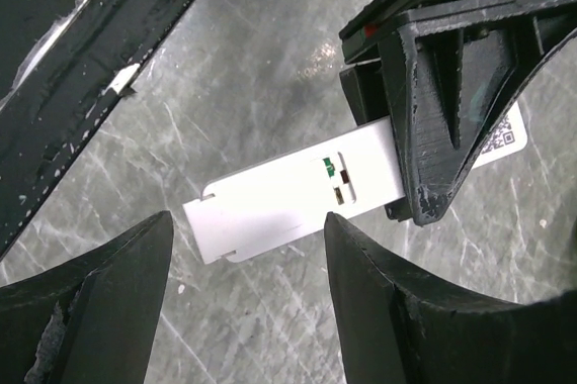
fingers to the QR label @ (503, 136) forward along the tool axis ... 2 inches.
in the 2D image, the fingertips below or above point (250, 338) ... Above.
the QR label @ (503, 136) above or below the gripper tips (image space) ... Above.
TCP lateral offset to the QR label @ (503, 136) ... 5 inches to the right.
